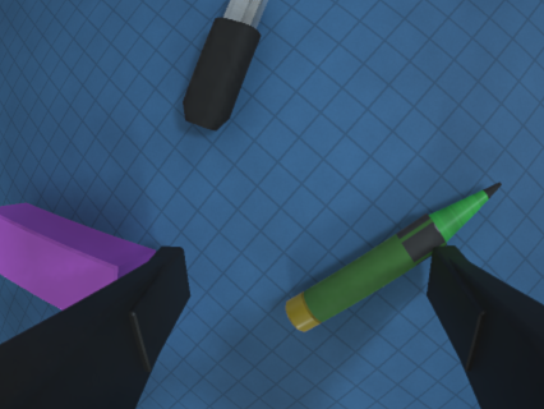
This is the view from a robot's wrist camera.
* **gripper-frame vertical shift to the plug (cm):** up 7
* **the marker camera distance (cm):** 12
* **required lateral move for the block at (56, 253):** left
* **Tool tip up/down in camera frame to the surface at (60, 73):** up
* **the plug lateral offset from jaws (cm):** left 3
